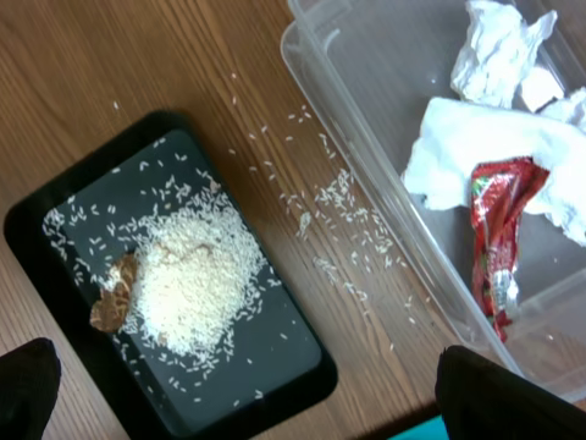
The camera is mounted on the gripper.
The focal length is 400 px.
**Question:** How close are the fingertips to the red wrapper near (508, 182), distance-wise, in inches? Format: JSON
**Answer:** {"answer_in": 11.4}

